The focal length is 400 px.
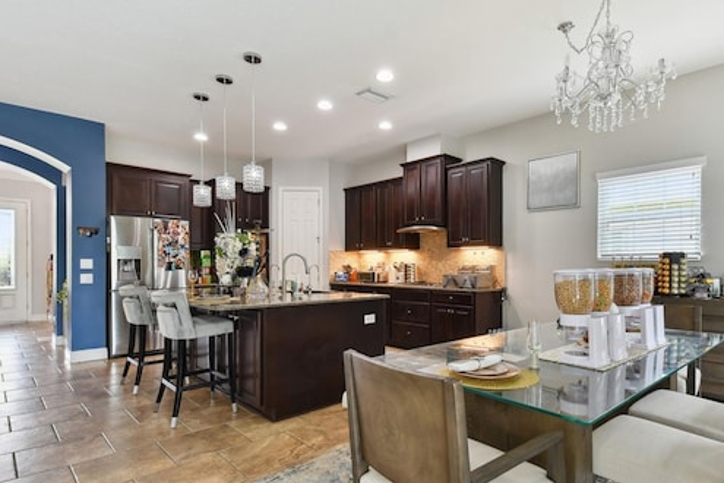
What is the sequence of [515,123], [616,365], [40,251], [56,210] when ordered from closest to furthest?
[616,365], [515,123], [56,210], [40,251]

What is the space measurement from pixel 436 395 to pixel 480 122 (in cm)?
462

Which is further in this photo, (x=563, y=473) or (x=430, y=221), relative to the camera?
(x=430, y=221)

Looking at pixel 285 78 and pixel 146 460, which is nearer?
pixel 146 460

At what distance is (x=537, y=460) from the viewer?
139 centimetres

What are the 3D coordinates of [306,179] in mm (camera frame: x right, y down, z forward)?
(-919, -1044, 7170)

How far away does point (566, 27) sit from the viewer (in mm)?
2927

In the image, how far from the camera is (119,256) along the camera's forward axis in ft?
18.1

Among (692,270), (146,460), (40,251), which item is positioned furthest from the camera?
(40,251)

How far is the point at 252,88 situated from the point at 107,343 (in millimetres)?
3798

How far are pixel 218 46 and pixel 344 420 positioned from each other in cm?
314

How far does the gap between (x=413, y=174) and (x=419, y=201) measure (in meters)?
0.41

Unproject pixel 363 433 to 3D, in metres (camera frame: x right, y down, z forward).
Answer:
(0.01, 0.64, 1.31)

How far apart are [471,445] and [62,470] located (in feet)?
8.08

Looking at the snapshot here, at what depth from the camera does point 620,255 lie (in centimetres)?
393

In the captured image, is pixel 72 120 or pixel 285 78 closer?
pixel 285 78

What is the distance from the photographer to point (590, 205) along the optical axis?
427cm

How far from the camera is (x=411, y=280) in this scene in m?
6.30

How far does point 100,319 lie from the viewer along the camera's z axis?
5.44 meters

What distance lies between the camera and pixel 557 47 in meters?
3.23

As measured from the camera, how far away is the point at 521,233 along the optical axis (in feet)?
16.1

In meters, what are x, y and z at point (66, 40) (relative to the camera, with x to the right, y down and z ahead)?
(-2.28, -1.55, 3.49)

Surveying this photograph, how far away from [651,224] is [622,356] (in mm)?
2786
